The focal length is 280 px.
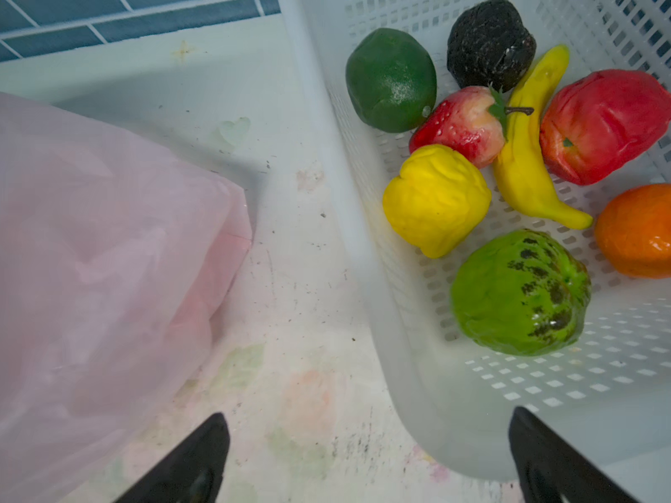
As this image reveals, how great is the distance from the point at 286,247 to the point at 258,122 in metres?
0.137

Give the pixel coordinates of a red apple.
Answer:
[604, 123]

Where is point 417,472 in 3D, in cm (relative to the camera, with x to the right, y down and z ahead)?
(5.7, 14.1, 18.6)

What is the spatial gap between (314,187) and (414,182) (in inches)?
4.59

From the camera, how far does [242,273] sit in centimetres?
25.4

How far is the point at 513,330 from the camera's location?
0.458 ft

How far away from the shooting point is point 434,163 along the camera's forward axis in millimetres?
174

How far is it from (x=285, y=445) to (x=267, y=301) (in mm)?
102

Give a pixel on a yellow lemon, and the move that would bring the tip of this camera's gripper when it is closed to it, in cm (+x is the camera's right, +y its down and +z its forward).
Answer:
(436,197), offset (5.5, -8.4, 7.8)

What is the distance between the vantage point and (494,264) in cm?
15.3

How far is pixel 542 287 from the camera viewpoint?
5.29 inches

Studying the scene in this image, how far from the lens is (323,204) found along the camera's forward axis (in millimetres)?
262

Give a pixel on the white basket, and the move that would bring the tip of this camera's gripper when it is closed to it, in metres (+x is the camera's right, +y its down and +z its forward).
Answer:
(390,348), offset (0.015, -0.015, 0.023)

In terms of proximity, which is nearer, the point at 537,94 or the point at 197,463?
the point at 197,463

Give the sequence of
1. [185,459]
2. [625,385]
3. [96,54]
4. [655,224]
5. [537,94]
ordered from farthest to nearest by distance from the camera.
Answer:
[96,54], [537,94], [655,224], [625,385], [185,459]

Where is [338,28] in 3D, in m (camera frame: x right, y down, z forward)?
(0.004, -0.189, 0.262)

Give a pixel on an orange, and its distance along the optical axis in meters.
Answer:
[656, 232], 0.161 meters

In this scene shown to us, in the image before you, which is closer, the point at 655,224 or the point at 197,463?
the point at 197,463

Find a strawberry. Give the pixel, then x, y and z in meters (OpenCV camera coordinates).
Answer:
(461,123), at (0.091, -0.086, 0.198)

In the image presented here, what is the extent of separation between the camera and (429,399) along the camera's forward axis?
0.362 feet

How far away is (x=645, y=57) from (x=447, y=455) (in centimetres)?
29.7

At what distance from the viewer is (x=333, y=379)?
0.702 ft

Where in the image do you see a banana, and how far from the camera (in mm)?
[526,153], 202 mm
